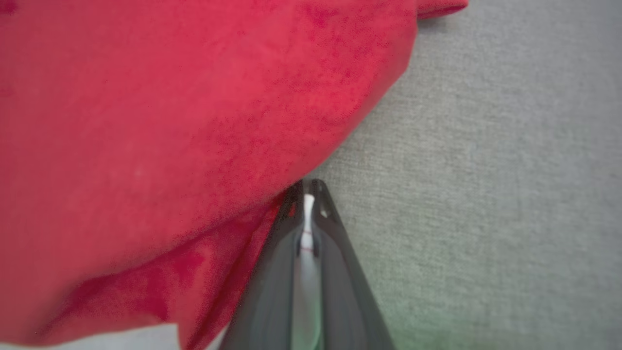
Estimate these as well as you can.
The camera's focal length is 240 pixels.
Operator: Need depth of the point at (373, 266) from the camera.
Robot: 8.6 cm
Operator: Give me the depth of the point at (450, 72).
Robot: 11.4 cm
Operator: What's the distance to the point at (544, 185) from the camera position?
Robot: 9.6 cm
Operator: Estimate depth: the point at (524, 195).
Robot: 9.5 cm
Operator: What's the camera's distance to the point at (543, 97)?
Robot: 11.0 cm
Operator: Is the separation between the point at (536, 99) and the camera under 20 cm?
Robot: yes
